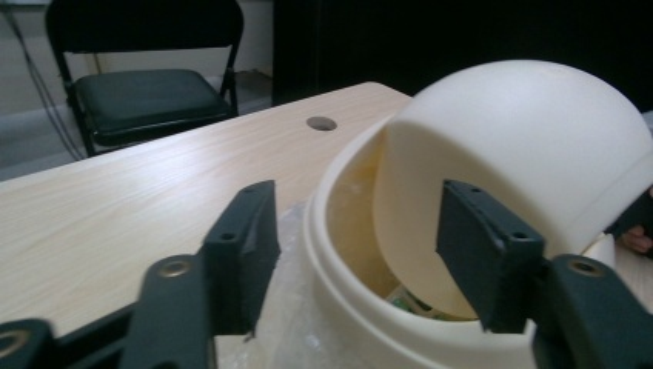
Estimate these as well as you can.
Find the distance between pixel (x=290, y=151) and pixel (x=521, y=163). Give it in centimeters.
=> 37 centimeters
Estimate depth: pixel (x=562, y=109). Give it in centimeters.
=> 12 centimeters
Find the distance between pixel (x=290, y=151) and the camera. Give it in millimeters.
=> 465 millimeters
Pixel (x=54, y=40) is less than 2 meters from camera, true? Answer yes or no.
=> Yes
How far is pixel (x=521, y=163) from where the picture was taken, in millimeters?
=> 121 millimeters
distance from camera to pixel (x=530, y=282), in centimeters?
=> 7 centimeters
